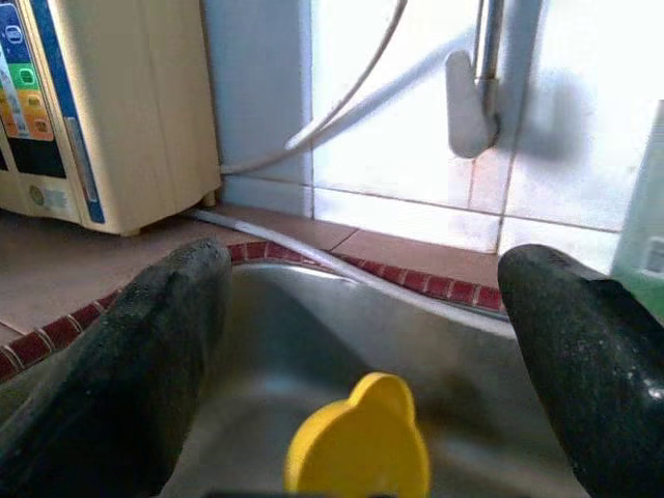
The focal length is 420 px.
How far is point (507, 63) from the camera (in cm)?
31.5
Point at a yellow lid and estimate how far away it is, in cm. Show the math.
Pixel: (358, 447)
Edges: (295, 434), (421, 434)
Apparent size = 421 - 295 = 126 px
True size: about 9.2 cm
Distance from the camera = focal length * true size / apparent size = 420 * 9.2 / 126 = 30.7 cm
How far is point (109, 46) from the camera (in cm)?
31.9
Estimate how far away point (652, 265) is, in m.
0.263
